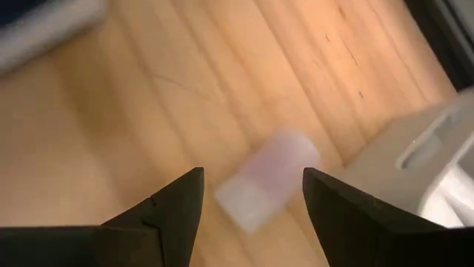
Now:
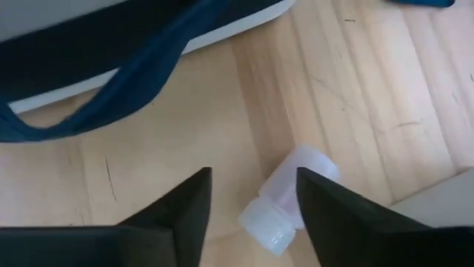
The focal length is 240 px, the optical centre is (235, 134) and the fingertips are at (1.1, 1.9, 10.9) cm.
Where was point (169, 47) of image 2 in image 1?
out of view
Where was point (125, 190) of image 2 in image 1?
out of view
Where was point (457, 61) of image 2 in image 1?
[310, 24]
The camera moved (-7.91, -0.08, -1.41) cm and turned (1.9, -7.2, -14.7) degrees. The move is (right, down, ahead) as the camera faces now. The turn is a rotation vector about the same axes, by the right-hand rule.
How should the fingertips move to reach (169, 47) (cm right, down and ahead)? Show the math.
In image 1: out of view, so can't triangulate
Depth ≈ 14.9 cm
Right of the camera = (x - centre x) × depth / focal length = (169 - 235) × 14.9 / 240 = -4.1 cm
Down from the camera = (y - centre y) × depth / focal length = (47 - 134) × 14.9 / 240 = -5.4 cm
Offset = (right, down, depth) - fingertips = (-4.1, -5.4, 14.9) - (1.1, 1.9, 10.9) = (-5.2, -7.3, 4.0) cm
Between the fingers? no
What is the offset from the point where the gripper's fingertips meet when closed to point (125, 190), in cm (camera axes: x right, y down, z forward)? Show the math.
In image 1: out of view, so can't triangulate
Depth ≈ 15.1 cm
Right of the camera = (x - centre x) × depth / focal length = (125 - 235) × 15.1 / 240 = -6.9 cm
Down from the camera = (y - centre y) × depth / focal length = (190 - 134) × 15.1 / 240 = 3.5 cm
Offset = (right, down, depth) - fingertips = (-6.9, 3.5, 15.1) - (1.1, 1.9, 10.9) = (-8.0, 1.6, 4.2) cm
Between the fingers? no
